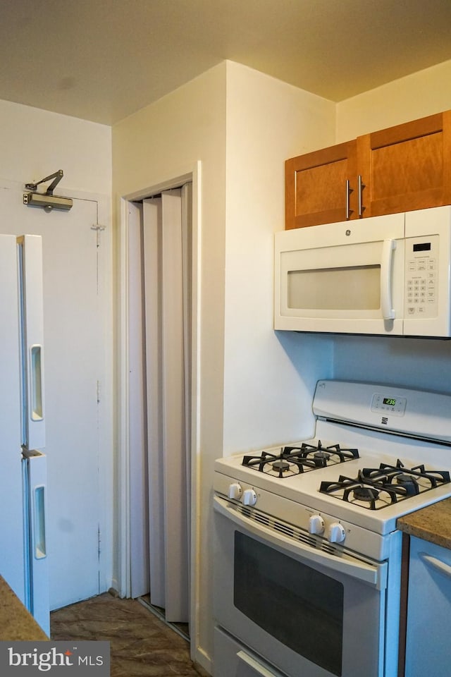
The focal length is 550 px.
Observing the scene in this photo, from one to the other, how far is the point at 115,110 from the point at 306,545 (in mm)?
2158

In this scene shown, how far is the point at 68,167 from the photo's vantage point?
2.77m

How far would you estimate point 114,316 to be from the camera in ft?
9.62

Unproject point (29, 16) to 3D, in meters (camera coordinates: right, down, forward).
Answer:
(-0.66, -1.08, 1.84)

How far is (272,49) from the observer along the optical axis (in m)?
2.07

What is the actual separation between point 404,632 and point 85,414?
1.82 meters

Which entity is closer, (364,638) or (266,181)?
(364,638)

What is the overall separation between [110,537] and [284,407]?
1297 mm

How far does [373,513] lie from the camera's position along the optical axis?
5.35 feet

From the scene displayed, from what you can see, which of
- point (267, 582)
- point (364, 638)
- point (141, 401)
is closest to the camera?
point (364, 638)

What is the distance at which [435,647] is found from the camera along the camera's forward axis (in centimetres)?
160

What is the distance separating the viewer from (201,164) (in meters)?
2.30

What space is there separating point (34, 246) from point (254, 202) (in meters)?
0.93

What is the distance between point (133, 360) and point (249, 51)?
1.55 meters

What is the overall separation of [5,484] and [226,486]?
2.64ft

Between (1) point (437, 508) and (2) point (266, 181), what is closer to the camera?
(1) point (437, 508)

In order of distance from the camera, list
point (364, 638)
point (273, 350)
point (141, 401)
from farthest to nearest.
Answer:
point (141, 401), point (273, 350), point (364, 638)

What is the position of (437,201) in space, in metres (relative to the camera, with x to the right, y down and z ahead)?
(0.70, -0.45, 1.81)

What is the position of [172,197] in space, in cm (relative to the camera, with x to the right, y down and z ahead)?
(-25, -66, 257)

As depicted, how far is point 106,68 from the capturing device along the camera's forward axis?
7.32 ft

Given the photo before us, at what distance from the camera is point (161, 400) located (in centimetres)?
277

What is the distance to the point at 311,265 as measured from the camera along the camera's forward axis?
2189mm
